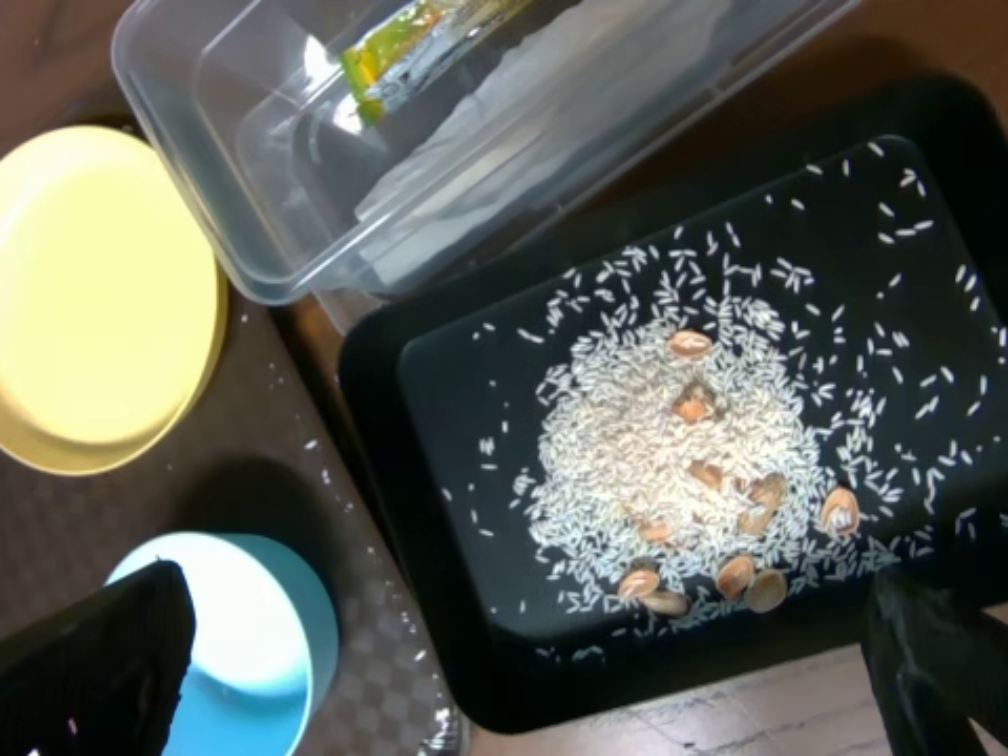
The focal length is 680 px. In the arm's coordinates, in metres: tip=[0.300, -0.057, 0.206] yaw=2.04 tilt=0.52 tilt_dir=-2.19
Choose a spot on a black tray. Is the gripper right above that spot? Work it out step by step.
Black tray: at (929, 118)
Going straight down, the gripper lands at: (644, 469)
Gap right in the image ≈ 0.110 m
Gap up in the image ≈ 0.140 m
Image right, in the arm's axes = (cos(yaw), sin(yaw)) = (cos(2.04), sin(2.04)) = (-0.452, 0.892)
Image up, in the arm's axes = (-sin(yaw), cos(yaw)) = (-0.892, -0.452)
Move = gap right · image right + gap up · image up = 0.110 · (-0.452, 0.892) + 0.140 · (-0.892, -0.452) = (-0.175, 0.035) m
Goal = tip + move = (0.300, -0.057) + (-0.175, 0.035) = (0.125, -0.022) m
Length of the move = √((-0.175)² + 0.035²) = 0.178 m
Lined up (within 0.02 m)? 0.178 ≥ 0.02, so no
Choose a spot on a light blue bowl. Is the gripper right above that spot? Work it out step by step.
Light blue bowl: at (265, 633)
Going straight down, the gripper lands at: (644, 469)
Gap right in the image ≈ -0.191 m
Gap up in the image ≈ -0.090 m
Image right, in the arm's axes = (cos(yaw), sin(yaw)) = (cos(2.04), sin(2.04)) = (-0.452, 0.892)
Image up, in the arm's axes = (-sin(yaw), cos(yaw)) = (-0.892, -0.452)
Move = gap right · image right + gap up · image up = -0.191 · (-0.452, 0.892) + (-0.090) · (-0.892, -0.452) = (0.167, -0.130) m
Goal = tip + move = (0.300, -0.057) + (0.167, -0.130) = (0.467, -0.187) m
Length of the move = √(0.167² + (-0.130)²) = 0.212 m
Lined up (within 0.02 m)? 0.212 ≥ 0.02, so no
